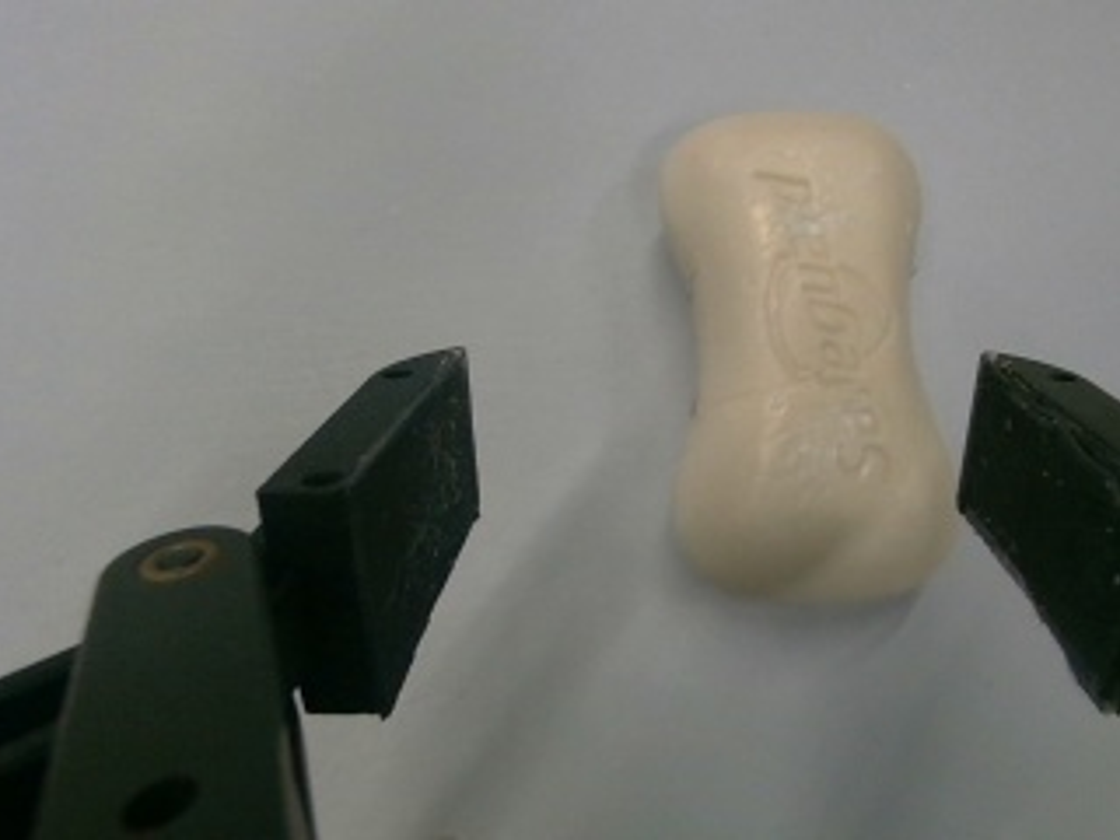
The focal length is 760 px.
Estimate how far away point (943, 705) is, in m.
0.149
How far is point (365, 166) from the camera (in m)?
0.165
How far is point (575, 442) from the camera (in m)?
0.156
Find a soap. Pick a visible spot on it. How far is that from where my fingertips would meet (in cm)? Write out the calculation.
Where the fingertips would meet: pixel (705, 387), depth ≈ 10.8 cm
Soap: pixel (813, 362), depth ≈ 13.3 cm
Ahead = object depth - fingertip depth = 13.3 - 10.8 = 2.5 cm
Right of the fingertips ≈ 2.0 cm
Down from the fingertips ≈ -0.6 cm
Distance = √(ahead² + right² + down²) = √(2.5² + 2.0² + (-0.6)²) = 3.3 cm
